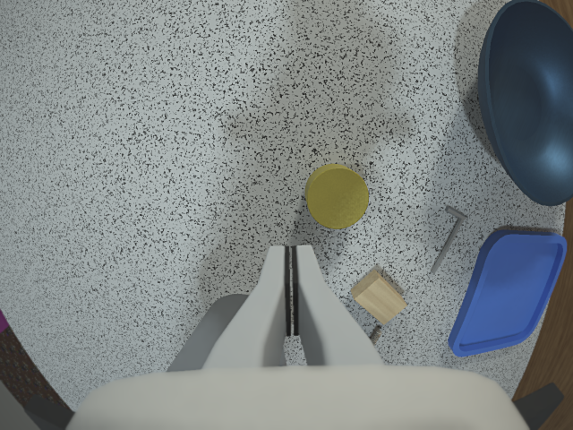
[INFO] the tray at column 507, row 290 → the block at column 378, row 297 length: 151 mm
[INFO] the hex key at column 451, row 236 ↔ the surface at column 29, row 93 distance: 387 mm
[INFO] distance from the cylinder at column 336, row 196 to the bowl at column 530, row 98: 197 mm
